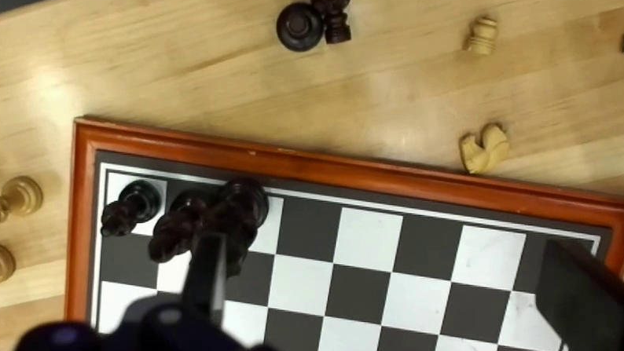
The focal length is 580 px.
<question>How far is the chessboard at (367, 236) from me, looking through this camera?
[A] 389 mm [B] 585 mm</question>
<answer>[A] 389 mm</answer>
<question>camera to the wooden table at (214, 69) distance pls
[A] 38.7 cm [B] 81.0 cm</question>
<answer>[A] 38.7 cm</answer>
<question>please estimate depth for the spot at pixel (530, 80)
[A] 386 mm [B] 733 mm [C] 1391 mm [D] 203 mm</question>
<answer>[A] 386 mm</answer>
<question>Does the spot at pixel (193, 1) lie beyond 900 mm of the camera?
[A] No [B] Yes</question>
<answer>[A] No</answer>
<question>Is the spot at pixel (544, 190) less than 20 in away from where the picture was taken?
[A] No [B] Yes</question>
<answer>[B] Yes</answer>
